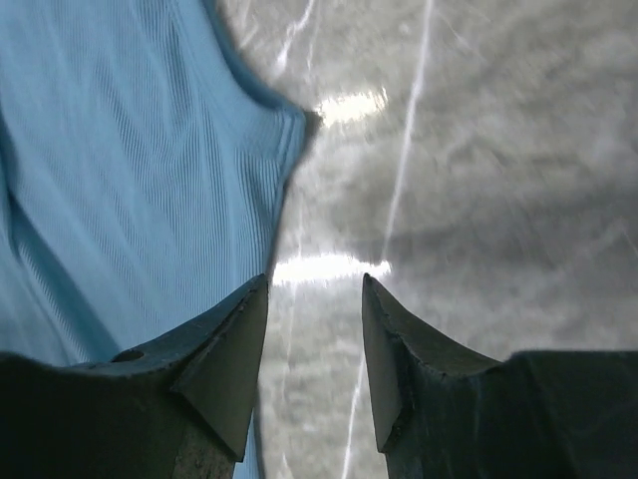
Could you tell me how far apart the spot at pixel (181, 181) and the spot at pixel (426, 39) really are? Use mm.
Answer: About 133 mm.
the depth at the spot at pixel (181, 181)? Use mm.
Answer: About 202 mm.
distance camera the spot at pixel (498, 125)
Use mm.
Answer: About 147 mm.
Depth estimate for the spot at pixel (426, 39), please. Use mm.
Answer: About 147 mm.
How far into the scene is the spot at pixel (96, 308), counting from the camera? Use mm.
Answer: About 254 mm.
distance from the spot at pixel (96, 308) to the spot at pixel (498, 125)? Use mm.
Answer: About 256 mm.
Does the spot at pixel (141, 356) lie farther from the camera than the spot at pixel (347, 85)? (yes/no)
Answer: No.
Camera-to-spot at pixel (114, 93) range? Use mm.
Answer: About 200 mm.
